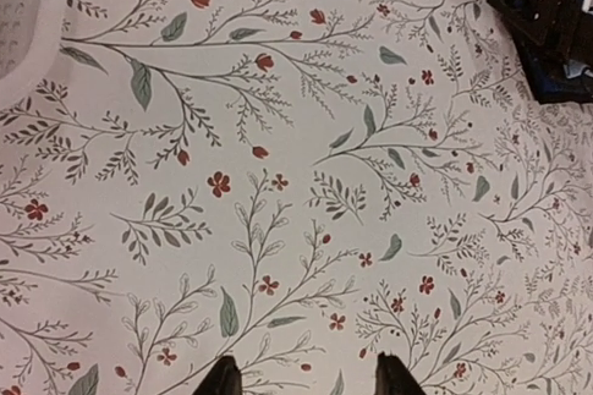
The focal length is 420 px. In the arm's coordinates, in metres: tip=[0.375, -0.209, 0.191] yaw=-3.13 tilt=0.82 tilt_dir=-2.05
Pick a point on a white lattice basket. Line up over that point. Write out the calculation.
White lattice basket: at (9, 48)
Spot straight below the gripper: (183, 306)
Error right in the picture ≈ -0.143 m
Error up in the picture ≈ 0.165 m
Picture right, in the arm's axes = (cos(yaw), sin(yaw)) = (cos(-3.13), sin(-3.13)) = (-1.000, -0.012)
Picture up, in the arm's axes = (-sin(yaw), cos(yaw)) = (0.012, -1.000)
Move = error right × picture right + error up × picture up = -0.143 × (-1.000, -0.012) + 0.165 × (0.012, -1.000) = (0.145, -0.163) m
New position = tip + move = (0.375, -0.209) + (0.145, -0.163) = (0.520, -0.372) m
Distance to move = √(0.145² + (-0.163)²) = 0.218 m
Lined up to begin with (within 0.02 m)? 0.218 ≥ 0.02, so no
